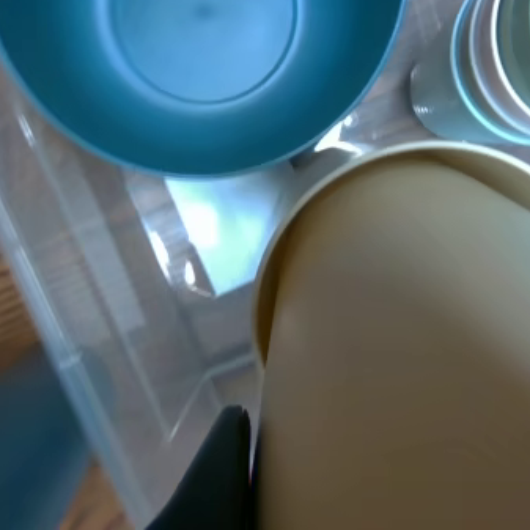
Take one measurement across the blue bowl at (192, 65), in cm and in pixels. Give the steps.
Real size ≈ 14.7 cm
Opposite edges: (10, 69), (379, 69)
Apparent size = 379 - 10 = 369 px
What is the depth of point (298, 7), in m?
0.26
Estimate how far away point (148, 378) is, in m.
0.23
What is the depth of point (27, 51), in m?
0.21
